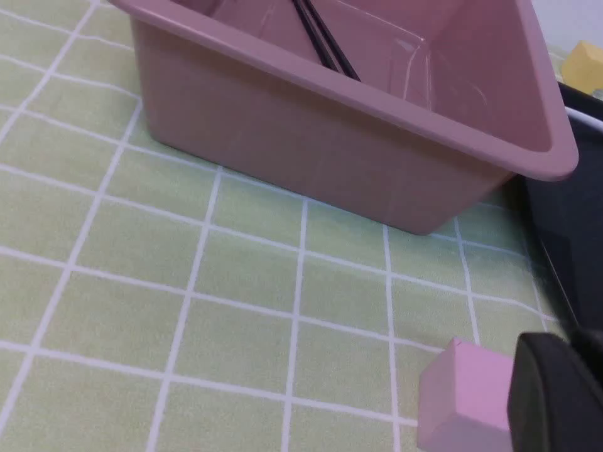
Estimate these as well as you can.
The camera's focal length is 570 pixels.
- how far apart the surface at column 132, row 301 and the surface at column 235, row 157
(in cm)
- The surface at column 132, row 301 and the surface at column 235, row 157 sit about 9.5 cm from each other.
- I'd like the distance from the camera to the pink cube near column 464, row 395. (in cm)
- The pink cube near column 464, row 395 has a depth from the camera of 21.4 cm.
- Depth comparison between the surface at column 346, row 180 and the surface at column 80, row 295: which is farther?
- In terms of distance to the camera, between the surface at column 346, row 180 and the surface at column 80, row 295 the larger belongs to the surface at column 346, row 180.
